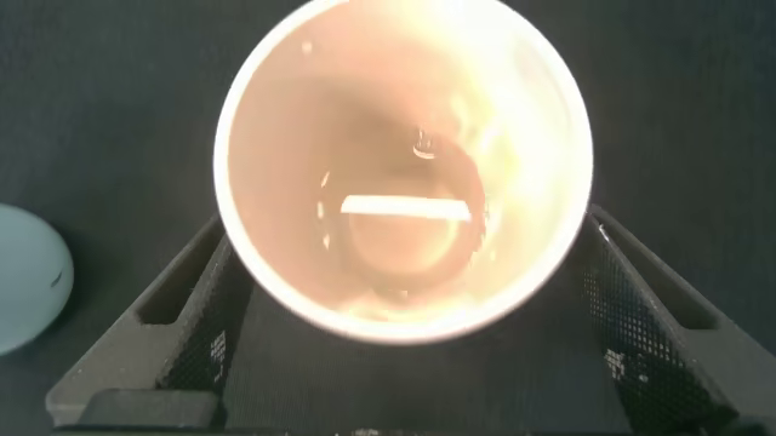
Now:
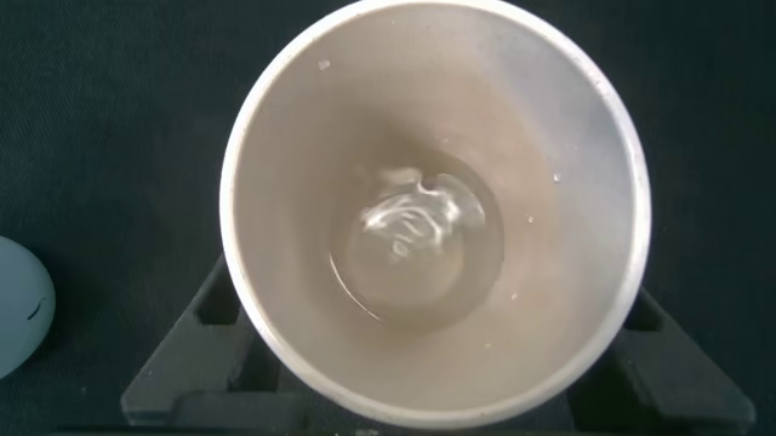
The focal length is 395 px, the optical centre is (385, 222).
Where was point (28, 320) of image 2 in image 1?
[51, 287]
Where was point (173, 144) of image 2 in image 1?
[181, 127]
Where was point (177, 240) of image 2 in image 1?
[185, 215]
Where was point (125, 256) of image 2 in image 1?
[137, 230]
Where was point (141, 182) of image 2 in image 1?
[151, 162]
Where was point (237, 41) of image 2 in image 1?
[239, 31]
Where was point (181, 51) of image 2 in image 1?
[187, 40]
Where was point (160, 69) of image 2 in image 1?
[168, 57]
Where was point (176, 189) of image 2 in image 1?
[184, 168]
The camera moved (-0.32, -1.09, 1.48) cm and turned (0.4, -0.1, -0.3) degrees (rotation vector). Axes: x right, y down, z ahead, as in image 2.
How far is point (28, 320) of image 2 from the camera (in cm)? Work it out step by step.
Match in image 1: (51, 287)
Lens distortion: small
With the camera's turn undone = (51, 287) rotated by (-0.4, 0.1, 0.3) degrees = (51, 288)
Disparity in y = 288 - 320 = -32 px
Pixels from centre = 288 - 222 = 66 px
Depth = (focal length * move down - pixels from centre * move ahead) / disparity = (395 * (-1.09) - 66 * 1.48) / (-32) = (-430.55 - 97.68) / (-32) = -528.23 / (-32) = 16.5 cm
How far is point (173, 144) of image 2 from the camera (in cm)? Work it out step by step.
Match in image 1: (181, 127)
Lens distortion: small
With the camera's turn undone = (181, 127) rotated by (-0.4, 0.1, 0.3) degrees = (183, 129)
Disparity in y = 129 - 144 = -15 px
Pixels from centre = 129 - 222 = -93 px
Depth = (focal length * move down - pixels from centre * move ahead) / disparity = (395 * (-1.09) - (-93) * 1.48) / (-15) = (-430.55 - (-137.64)) / (-15) = -292.91 / (-15) = 19.5 cm
